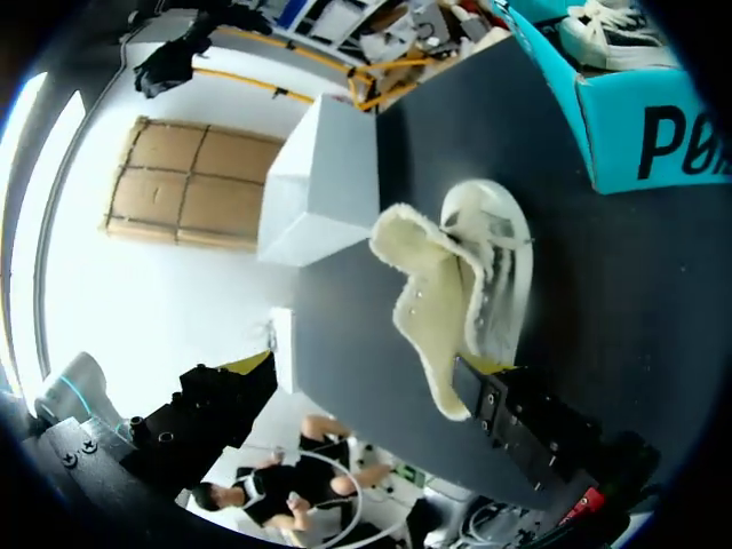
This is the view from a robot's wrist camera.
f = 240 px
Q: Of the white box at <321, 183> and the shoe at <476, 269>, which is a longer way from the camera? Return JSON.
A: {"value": "white box"}
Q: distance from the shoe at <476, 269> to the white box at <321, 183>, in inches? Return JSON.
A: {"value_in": 11.1}
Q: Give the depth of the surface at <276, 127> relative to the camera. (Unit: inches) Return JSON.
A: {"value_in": 61.4}
